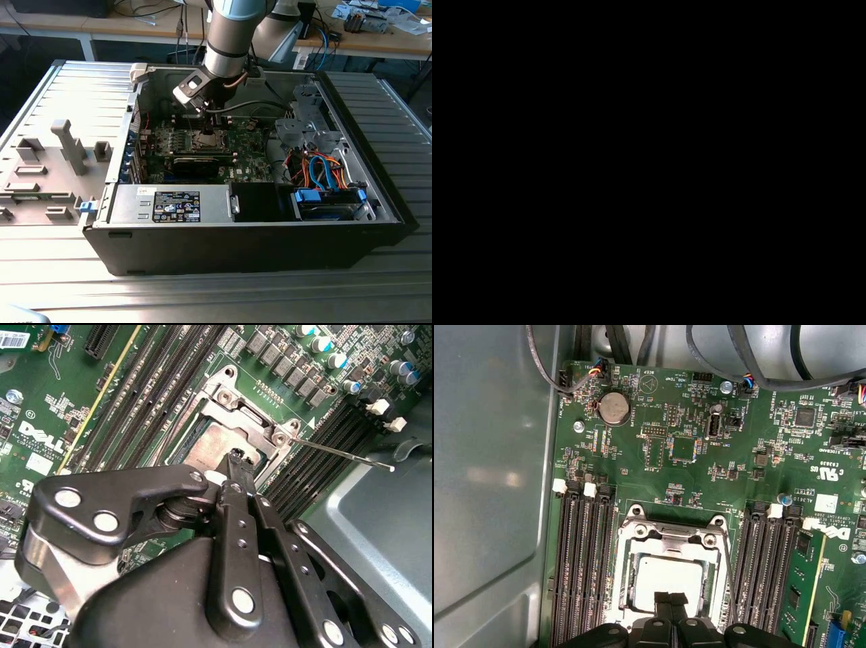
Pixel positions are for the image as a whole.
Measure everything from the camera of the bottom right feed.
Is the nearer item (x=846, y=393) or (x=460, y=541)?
(x=460, y=541)

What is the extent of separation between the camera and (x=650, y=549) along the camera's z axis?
0.177 meters

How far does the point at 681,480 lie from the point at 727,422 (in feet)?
0.155

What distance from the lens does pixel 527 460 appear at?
159 mm

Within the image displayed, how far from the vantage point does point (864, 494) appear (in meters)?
0.168

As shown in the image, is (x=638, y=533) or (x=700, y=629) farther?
(x=638, y=533)

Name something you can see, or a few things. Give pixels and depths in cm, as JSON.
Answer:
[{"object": "green board", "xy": [704, 480], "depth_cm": 17.8}, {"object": "chip", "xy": [668, 575], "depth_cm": 17.7}, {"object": "metal cover", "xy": [669, 537], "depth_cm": 17.7}]

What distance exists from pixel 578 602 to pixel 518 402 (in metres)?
0.139

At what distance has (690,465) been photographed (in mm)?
178

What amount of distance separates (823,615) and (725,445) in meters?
0.133

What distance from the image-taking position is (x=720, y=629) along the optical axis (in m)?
0.183

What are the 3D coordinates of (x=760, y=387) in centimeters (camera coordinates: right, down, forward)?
(6.5, -6.0, 15.5)

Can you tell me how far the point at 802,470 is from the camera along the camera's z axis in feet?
0.561

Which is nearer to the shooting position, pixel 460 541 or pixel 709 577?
pixel 460 541

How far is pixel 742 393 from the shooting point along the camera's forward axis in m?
0.168

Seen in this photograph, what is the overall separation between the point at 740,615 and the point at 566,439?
0.559 ft

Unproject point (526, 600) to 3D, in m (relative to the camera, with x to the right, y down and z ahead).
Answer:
(-0.087, 0.078, 0.187)

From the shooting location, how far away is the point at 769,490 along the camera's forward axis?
174 mm
